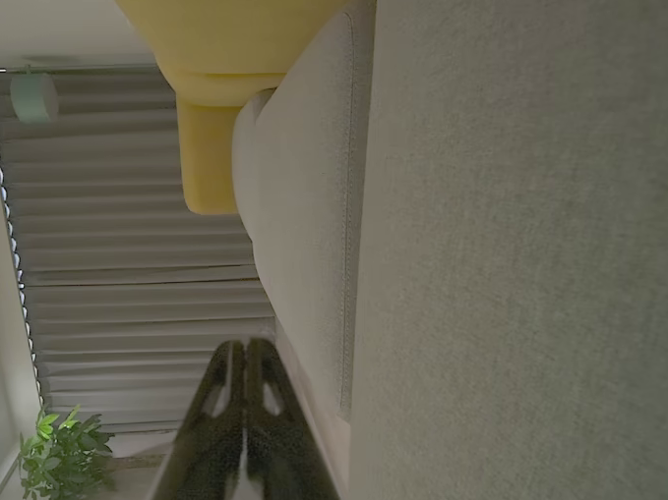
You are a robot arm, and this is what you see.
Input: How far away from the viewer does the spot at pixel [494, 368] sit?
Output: 202 millimetres
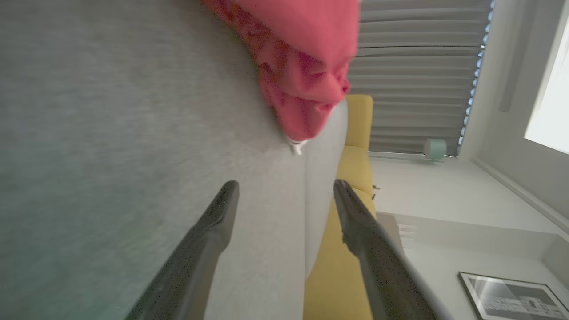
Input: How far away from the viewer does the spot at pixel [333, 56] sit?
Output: 100 millimetres
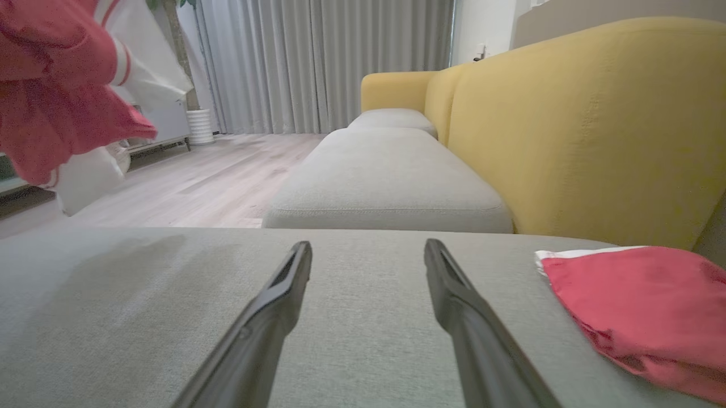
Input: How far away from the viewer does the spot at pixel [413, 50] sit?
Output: 3128 millimetres
